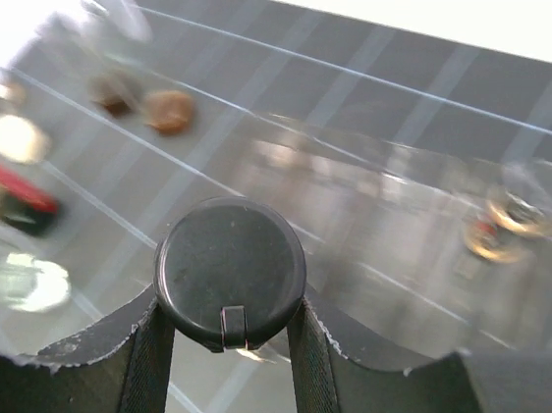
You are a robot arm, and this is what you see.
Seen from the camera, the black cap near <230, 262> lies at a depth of 10.2 centimeters.
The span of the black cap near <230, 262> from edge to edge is 4.0 centimeters.
